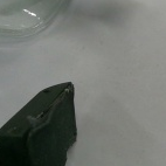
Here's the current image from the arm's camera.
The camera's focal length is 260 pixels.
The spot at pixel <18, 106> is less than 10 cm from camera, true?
no
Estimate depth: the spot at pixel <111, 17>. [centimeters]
13.6 cm
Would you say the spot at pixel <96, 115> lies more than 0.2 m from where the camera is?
no
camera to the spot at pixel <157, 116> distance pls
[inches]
4.2 in
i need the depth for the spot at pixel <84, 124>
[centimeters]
11.1 cm
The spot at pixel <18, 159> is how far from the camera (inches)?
2.7 in
